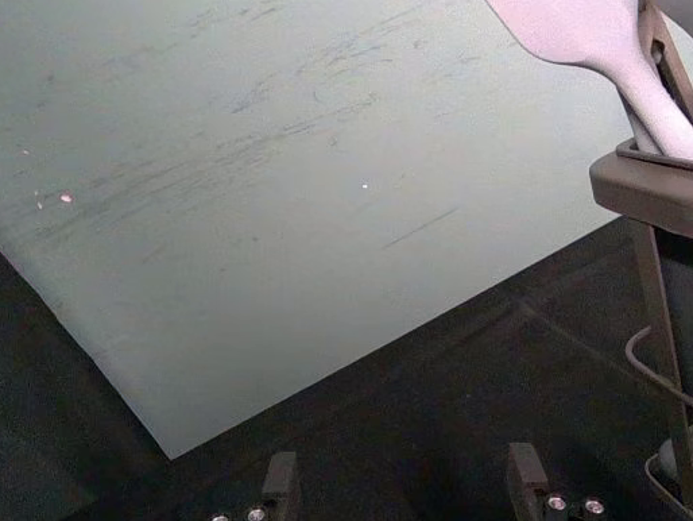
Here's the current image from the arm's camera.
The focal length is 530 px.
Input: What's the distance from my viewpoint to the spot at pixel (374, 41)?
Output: 64.1 centimetres.
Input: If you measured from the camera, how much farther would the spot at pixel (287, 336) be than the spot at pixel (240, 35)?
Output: 12.7 centimetres.
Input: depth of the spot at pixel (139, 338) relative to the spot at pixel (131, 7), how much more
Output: 10.9 centimetres.
